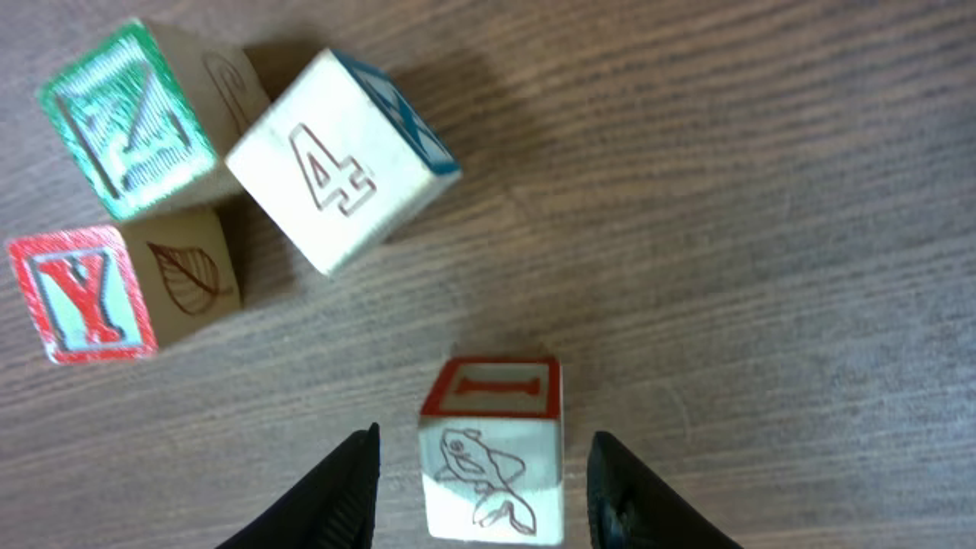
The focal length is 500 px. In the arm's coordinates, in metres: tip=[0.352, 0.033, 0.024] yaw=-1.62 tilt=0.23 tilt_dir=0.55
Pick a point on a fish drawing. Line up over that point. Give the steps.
Fish drawing: pixel (476, 465)
Going straight down, the gripper lands at: (485, 441)
Offset right in the picture ≈ -0.002 m
Offset up in the picture ≈ -0.006 m
Picture right, in the arm's axes = (cos(yaw), sin(yaw)) = (cos(-1.62), sin(-1.62)) = (-0.049, -0.999)
Picture up, in the arm's axes = (-sin(yaw), cos(yaw)) = (0.999, -0.049)
Move = offset right × picture right + offset up × picture up = -0.002 × (-0.049, -0.999) + (-0.006) × (0.999, -0.049) = (-0.006, 0.002) m
Target = tip + move = (0.352, 0.033) + (-0.006, 0.002) = (0.346, 0.035) m
Length of the move = √((-0.006)² + 0.002²) = 0.006 m
Lined up already (within 0.02 m)? 0.006 < 0.02, so yes
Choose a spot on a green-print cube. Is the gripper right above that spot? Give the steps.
Green-print cube: pixel (154, 104)
Going straight down, the gripper lands at: (485, 441)
Offset right in the picture ≈ -0.064 m
Offset up in the picture ≈ 0.065 m
Picture right, in the arm's axes = (cos(yaw), sin(yaw)) = (cos(-1.62), sin(-1.62)) = (-0.049, -0.999)
Picture up, in the arm's axes = (-sin(yaw), cos(yaw)) = (0.999, -0.049)
Move = offset right × picture right + offset up × picture up = -0.064 × (-0.049, -0.999) + 0.065 × (0.999, -0.049) = (0.068, 0.061) m
Target = tip + move = (0.352, 0.033) + (0.068, 0.061) = (0.420, 0.094) m
Length of the move = √(0.068² + 0.061²) = 0.091 m
Lined up (within 0.02 m)? 0.091 ≥ 0.02, so no
